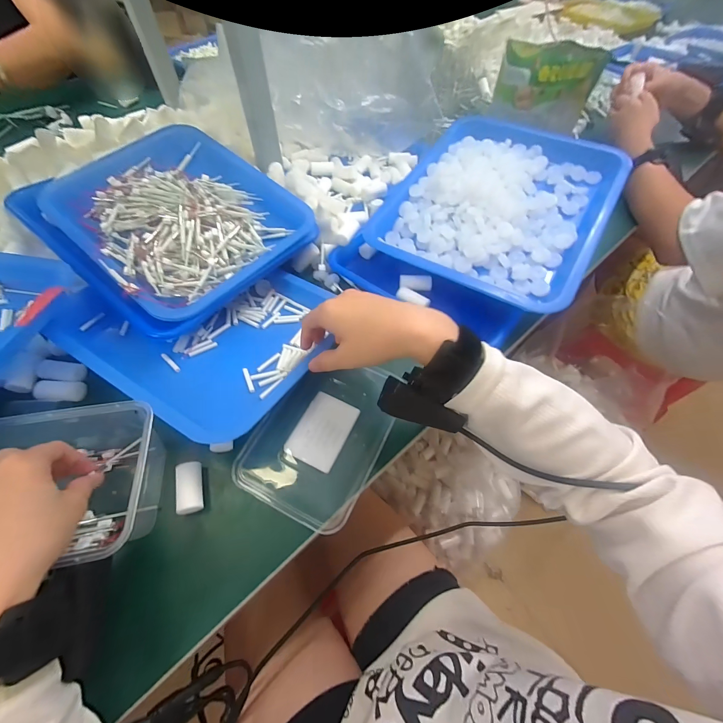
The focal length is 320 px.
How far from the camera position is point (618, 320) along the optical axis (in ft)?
2.529

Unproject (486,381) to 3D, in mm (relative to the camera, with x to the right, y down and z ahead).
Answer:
(89, 14, 225)

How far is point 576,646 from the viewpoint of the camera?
73.6 cm

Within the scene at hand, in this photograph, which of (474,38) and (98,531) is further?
(474,38)

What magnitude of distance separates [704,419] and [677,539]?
4.170 feet

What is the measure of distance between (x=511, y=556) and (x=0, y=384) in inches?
41.51

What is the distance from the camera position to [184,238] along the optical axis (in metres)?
0.360

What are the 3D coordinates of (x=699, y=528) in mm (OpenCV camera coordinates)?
(201, 99, 188)

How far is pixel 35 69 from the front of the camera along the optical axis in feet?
2.187

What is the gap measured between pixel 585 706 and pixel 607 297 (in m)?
0.850

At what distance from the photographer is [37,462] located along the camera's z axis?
0.221 meters

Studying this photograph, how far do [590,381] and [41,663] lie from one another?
107.2cm

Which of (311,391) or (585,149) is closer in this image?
(311,391)

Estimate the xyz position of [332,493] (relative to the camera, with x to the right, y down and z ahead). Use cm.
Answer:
(-2.7, 12.2, 29.2)

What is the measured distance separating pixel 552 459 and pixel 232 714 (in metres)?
0.406

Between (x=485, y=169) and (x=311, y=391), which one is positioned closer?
(x=311, y=391)

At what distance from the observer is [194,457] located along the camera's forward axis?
304 millimetres

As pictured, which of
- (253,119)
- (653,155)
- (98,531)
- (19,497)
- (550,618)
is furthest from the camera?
(550,618)

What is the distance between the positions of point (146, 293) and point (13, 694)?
11.80 inches

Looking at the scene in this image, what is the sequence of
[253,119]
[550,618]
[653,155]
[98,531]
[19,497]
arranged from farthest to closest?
[550,618], [653,155], [253,119], [98,531], [19,497]

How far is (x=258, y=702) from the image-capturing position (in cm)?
36.0

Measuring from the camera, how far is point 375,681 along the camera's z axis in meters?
0.332

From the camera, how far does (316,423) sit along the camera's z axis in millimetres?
324
